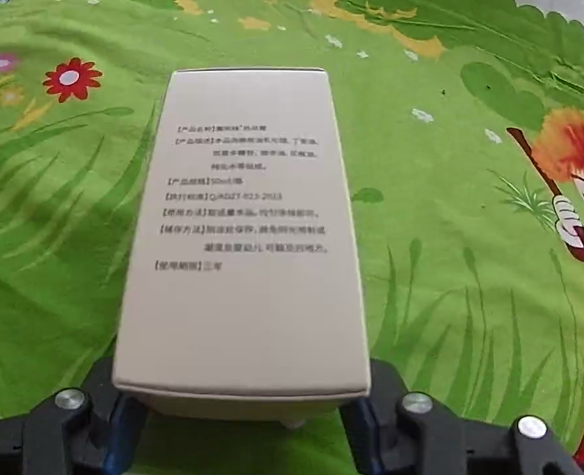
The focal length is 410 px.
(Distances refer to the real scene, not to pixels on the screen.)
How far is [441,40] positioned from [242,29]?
15.2 centimetres

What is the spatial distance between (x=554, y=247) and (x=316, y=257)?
0.166 meters

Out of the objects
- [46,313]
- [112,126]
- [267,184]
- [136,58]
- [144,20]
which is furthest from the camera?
[144,20]

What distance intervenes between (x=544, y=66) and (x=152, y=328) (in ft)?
1.104

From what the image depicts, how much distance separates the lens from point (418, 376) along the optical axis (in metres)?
0.134

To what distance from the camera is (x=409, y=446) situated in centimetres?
7.3

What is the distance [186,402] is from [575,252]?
0.212 meters

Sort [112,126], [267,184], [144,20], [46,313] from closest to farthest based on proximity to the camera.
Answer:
1. [267,184]
2. [46,313]
3. [112,126]
4. [144,20]

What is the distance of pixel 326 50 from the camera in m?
0.231

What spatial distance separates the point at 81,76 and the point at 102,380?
0.555 ft

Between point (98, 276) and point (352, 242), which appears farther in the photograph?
point (98, 276)

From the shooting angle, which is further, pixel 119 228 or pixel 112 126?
pixel 112 126

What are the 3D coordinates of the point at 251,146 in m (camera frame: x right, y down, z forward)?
(-0.010, -0.024, 0.104)

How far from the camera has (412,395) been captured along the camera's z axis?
0.272 ft

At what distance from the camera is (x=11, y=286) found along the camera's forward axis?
0.118 m

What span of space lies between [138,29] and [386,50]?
0.533ft

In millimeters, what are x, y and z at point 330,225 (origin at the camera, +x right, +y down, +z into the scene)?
(9, -3, 91)

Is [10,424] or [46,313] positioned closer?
[10,424]

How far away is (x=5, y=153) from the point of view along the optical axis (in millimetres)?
146

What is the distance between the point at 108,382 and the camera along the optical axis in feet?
0.267

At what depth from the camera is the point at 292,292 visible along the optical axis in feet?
0.268

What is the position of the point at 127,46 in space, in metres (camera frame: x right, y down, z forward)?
(-0.094, -0.112, 0.203)

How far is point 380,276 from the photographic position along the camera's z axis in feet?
0.499
